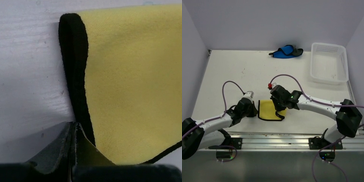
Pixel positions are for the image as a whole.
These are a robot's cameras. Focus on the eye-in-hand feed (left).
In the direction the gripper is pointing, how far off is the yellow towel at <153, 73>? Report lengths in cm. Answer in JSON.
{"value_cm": 4.7}
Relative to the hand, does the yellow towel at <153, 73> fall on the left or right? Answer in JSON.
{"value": "right"}
